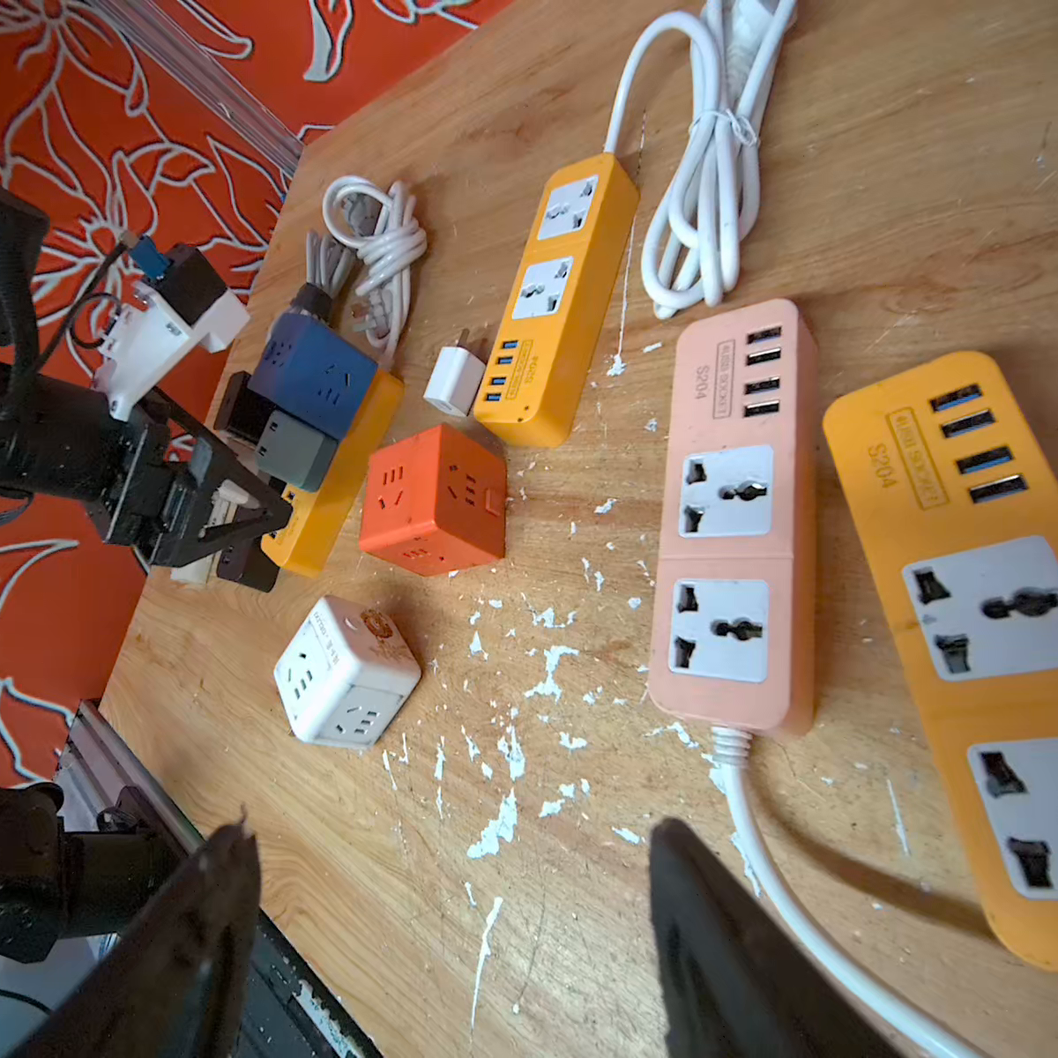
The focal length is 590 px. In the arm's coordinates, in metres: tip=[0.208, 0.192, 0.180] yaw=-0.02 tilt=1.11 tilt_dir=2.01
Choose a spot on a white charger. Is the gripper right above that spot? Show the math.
White charger: at (346, 674)
Where the gripper would land: (758, 852)
Gap right in the picture ≈ -0.178 m
Gap up in the picture ≈ 0.074 m
Picture right, in the arm's axes = (cos(yaw), sin(yaw)) = (cos(-0.02), sin(-0.02)) = (1.000, -0.020)
Picture up, in the arm's axes = (-sin(yaw), cos(yaw)) = (0.020, 1.000)
Move = gap right × picture right + gap up × picture up = -0.178 × (1.000, -0.020) + 0.074 × (0.020, 1.000) = (-0.177, 0.078) m
Goal = tip + move = (0.208, 0.192) + (-0.177, 0.078) = (0.031, 0.270) m
Length of the move = √((-0.177)² + 0.078²) = 0.193 m
Lined up (within 0.02 m)? 0.193 ≥ 0.02, so no
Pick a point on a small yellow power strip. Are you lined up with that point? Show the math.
Small yellow power strip: at (581, 229)
Where the gripper would land: (758, 852)
Gap right in the picture ≈ -0.027 m
Gap up in the picture ≈ 0.288 m
Picture right, in the arm's axes = (cos(yaw), sin(yaw)) = (cos(-0.02), sin(-0.02)) = (1.000, -0.020)
Picture up, in the arm's axes = (-sin(yaw), cos(yaw)) = (0.020, 1.000)
Move = gap right × picture right + gap up × picture up = -0.027 × (1.000, -0.020) + 0.288 × (0.020, 1.000) = (-0.021, 0.289) m
Goal = tip + move = (0.208, 0.192) + (-0.021, 0.289) = (0.187, 0.481) m
Length of the move = √((-0.021)² + 0.289²) = 0.290 m
Lined up (within 0.02 m)? 0.290 ≥ 0.02, so no
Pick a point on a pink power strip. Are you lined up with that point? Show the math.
Pink power strip: at (733, 575)
Where the gripper would land: (758, 852)
Gap right in the picture ≈ 0.014 m (measured parallel to the ground, though from here the point appears left of the landing spot)
Gap up in the picture ≈ 0.084 m
Picture right, in the arm's axes = (cos(yaw), sin(yaw)) = (cos(-0.02), sin(-0.02)) = (1.000, -0.020)
Picture up, in the arm's axes = (-sin(yaw), cos(yaw)) = (0.020, 1.000)
Move = gap right × picture right + gap up × picture up = 0.014 × (1.000, -0.020) + 0.084 × (0.020, 1.000) = (0.016, 0.084) m
Goal = tip + move = (0.208, 0.192) + (0.016, 0.084) = (0.224, 0.276) m
Length of the move = √(0.016² + 0.084²) = 0.086 m
Lined up (within 0.02 m)? 0.086 ≥ 0.02, so no
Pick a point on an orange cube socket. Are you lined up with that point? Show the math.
Orange cube socket: at (434, 479)
Where the gripper would land: (758, 852)
Gap right in the picture ≈ -0.112 m
Gap up in the picture ≈ 0.158 m
Picture right, in the arm's axes = (cos(yaw), sin(yaw)) = (cos(-0.02), sin(-0.02)) = (1.000, -0.020)
Picture up, in the arm's axes = (-sin(yaw), cos(yaw)) = (0.020, 1.000)
Move = gap right × picture right + gap up × picture up = -0.112 × (1.000, -0.020) + 0.158 × (0.020, 1.000) = (-0.109, 0.160) m
Goal = tip + move = (0.208, 0.192) + (-0.109, 0.160) = (0.099, 0.352) m
Length of the move = √((-0.109)² + 0.160²) = 0.194 m
Lined up (within 0.02 m)? 0.194 ≥ 0.02, so no
